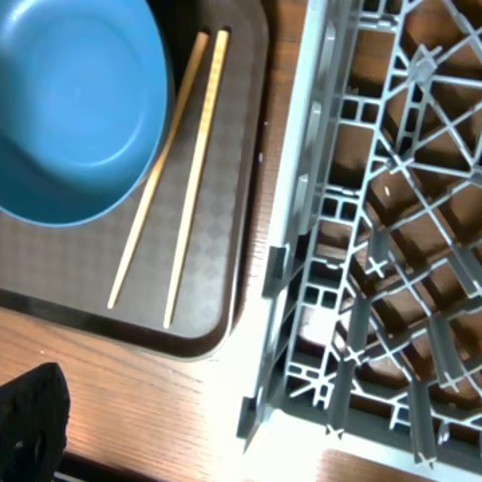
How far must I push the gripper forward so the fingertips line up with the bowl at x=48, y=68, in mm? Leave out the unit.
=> 302
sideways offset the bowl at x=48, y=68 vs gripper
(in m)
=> 0.180 to the left
